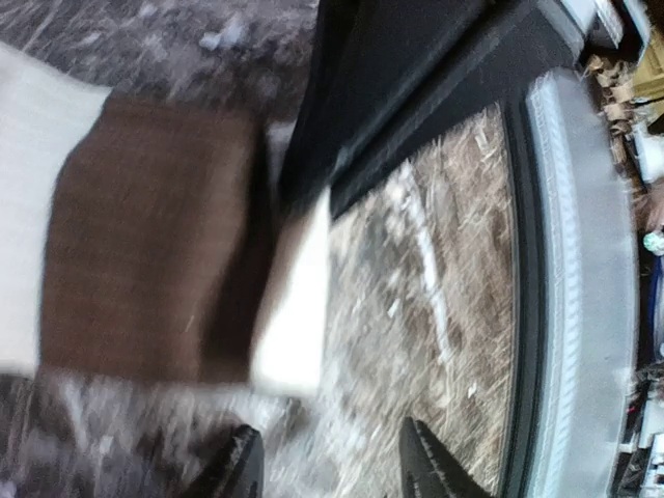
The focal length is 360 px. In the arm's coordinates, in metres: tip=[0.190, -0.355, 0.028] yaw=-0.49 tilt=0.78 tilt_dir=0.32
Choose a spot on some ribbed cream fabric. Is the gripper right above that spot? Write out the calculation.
Ribbed cream fabric: at (49, 109)
Spot straight below the gripper: (303, 423)
Error right in the image ≈ -0.080 m
Error up in the image ≈ 0.091 m
Image right, in the arm's axes = (cos(yaw), sin(yaw)) = (cos(-0.49), sin(-0.49)) = (0.882, -0.471)
Image up, in the arm's axes = (-sin(yaw), cos(yaw)) = (0.471, 0.882)
Move = error right * image right + error up * image up = -0.080 * (0.882, -0.471) + 0.091 * (0.471, 0.882) = (-0.028, 0.118) m
Target = tip + move = (0.190, -0.355) + (-0.028, 0.118) = (0.162, -0.237) m
Length of the move = sqrt((-0.028)^2 + 0.118^2) = 0.121 m
Lined up (within 0.02 m)? 0.121 >= 0.02, so no
